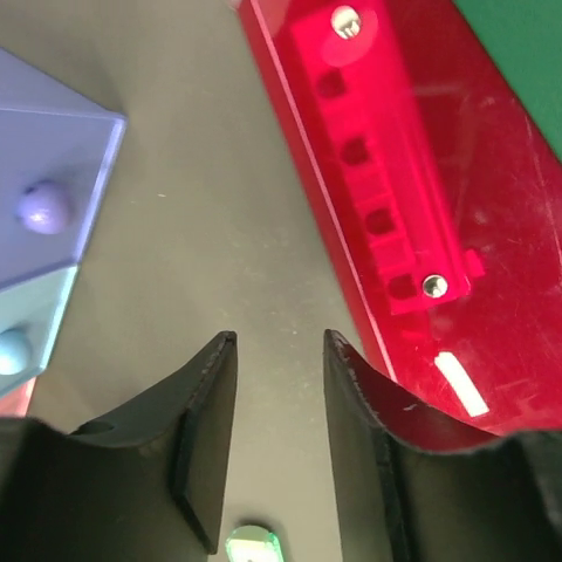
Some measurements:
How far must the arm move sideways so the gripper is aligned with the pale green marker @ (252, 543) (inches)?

left by 0.5

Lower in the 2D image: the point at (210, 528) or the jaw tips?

the point at (210, 528)

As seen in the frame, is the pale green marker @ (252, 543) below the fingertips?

yes

